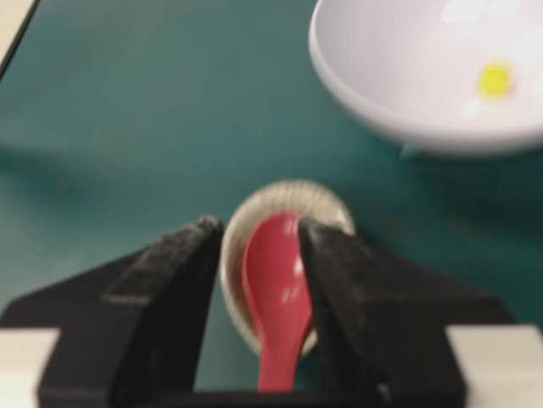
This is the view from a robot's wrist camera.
What's the distance from my viewpoint to the point at <68, 267> in centimeters? A rough figure will do. Return JSON. Answer: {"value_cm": 30}
Point to the spoon, then give the depth in centimeters. Return JSON. Answer: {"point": [278, 294], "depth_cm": 23}
How far is the point at <229, 233> located from the point at <147, 230> in centimeters? A rough figure will do. Return JSON. Answer: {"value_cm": 7}
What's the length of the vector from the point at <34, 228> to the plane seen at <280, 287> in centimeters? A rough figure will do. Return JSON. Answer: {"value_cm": null}
